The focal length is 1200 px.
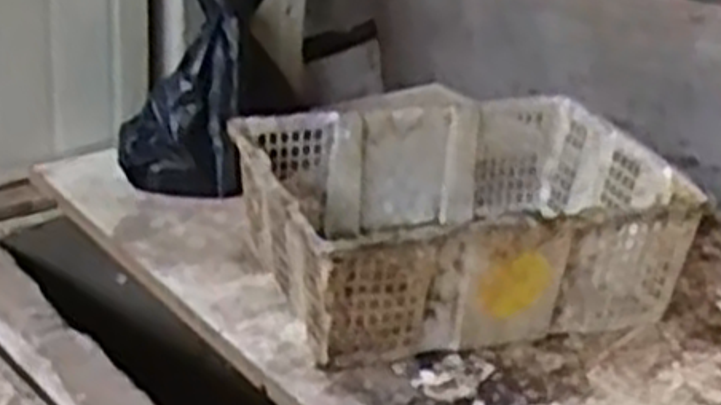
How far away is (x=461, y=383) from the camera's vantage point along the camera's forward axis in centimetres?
128.1

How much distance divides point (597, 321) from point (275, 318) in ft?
1.219

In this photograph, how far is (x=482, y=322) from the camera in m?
1.317

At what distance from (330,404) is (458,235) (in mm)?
221

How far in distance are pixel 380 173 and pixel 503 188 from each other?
182 millimetres

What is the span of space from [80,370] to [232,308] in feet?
0.626

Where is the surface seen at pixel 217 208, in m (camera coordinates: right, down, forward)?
(-0.193, 0.007, 1.618)

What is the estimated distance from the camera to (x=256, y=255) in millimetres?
1455

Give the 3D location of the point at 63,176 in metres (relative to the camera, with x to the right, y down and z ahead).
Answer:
(-0.422, -0.038, 1.682)

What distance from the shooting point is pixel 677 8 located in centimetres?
173.4

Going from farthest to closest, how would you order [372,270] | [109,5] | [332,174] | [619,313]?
[109,5] → [332,174] → [619,313] → [372,270]

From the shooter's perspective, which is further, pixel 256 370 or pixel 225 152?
pixel 225 152

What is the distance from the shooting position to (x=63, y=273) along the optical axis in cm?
164.1

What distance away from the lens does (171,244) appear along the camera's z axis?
153.3 cm

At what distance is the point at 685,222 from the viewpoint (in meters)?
1.388

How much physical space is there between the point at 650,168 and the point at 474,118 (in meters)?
0.236

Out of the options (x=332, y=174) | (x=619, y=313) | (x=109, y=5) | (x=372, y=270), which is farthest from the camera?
(x=109, y=5)

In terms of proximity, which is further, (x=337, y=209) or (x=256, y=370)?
(x=337, y=209)

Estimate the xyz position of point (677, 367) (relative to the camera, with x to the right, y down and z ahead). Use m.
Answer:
(0.346, 0.182, 1.347)

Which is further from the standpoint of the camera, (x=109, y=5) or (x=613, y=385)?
(x=109, y=5)

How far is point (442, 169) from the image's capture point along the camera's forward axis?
157.6 cm

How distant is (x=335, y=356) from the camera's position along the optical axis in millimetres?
1289

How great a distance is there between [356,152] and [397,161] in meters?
0.056
